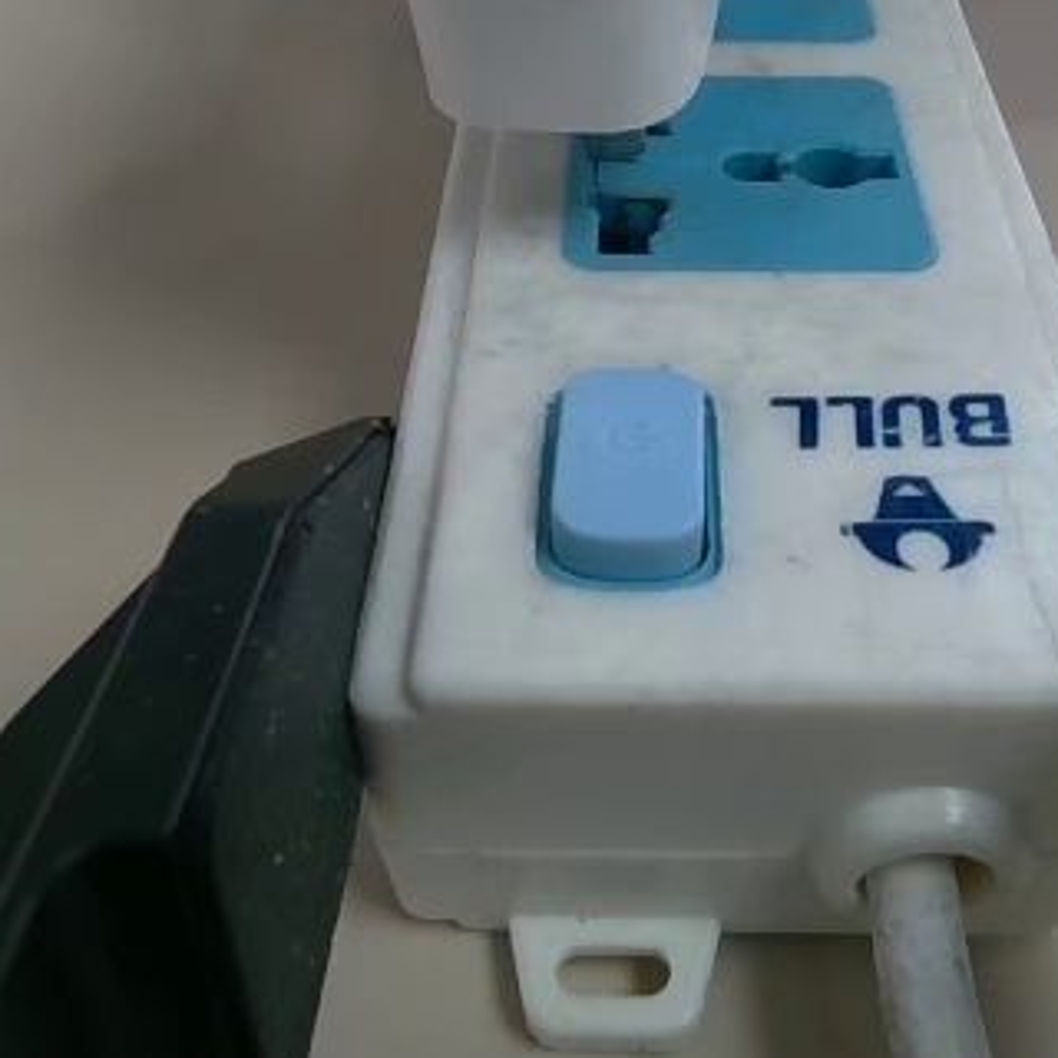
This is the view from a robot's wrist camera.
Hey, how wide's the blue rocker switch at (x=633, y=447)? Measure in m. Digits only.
0.011
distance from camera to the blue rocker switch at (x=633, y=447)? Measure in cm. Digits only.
9.1
